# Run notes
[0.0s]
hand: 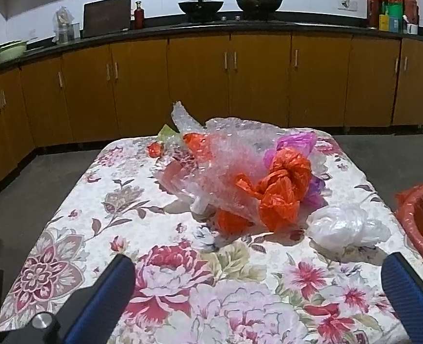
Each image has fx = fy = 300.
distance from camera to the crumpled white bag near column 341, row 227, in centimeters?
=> 31.9
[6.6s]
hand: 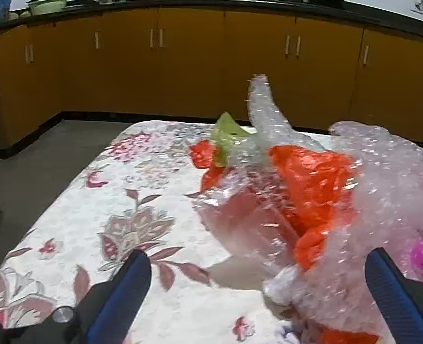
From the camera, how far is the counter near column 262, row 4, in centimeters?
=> 136.4
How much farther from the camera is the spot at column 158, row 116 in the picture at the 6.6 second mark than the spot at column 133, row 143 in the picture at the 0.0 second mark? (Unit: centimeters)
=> 110.8
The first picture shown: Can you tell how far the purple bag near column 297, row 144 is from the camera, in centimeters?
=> 40.9
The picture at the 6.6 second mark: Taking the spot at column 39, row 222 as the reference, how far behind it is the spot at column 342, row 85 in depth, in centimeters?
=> 119.3
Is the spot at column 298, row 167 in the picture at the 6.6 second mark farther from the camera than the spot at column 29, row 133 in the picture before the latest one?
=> No.
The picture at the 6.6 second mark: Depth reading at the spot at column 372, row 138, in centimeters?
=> 18.0
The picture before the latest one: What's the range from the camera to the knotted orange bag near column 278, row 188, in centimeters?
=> 36.0
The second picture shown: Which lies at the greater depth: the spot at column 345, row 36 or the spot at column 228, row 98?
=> spot at column 228, row 98
